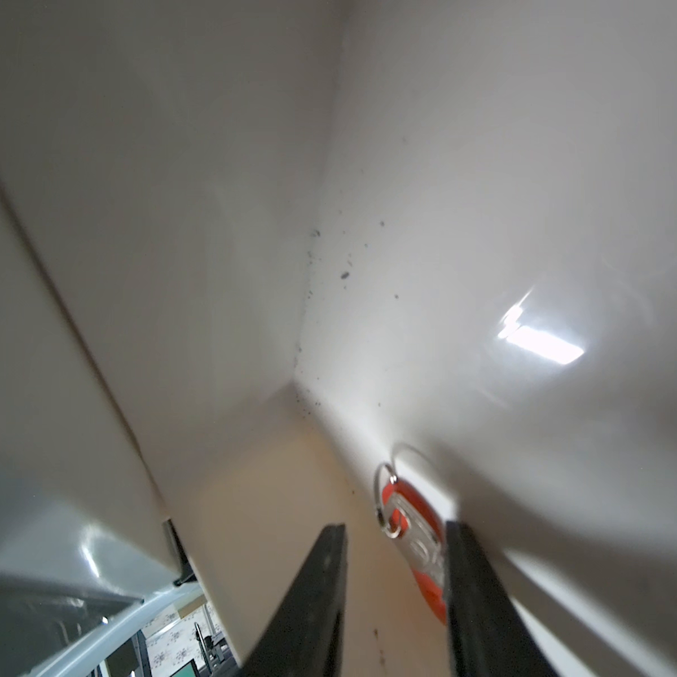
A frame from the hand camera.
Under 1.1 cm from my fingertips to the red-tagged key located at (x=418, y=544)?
No
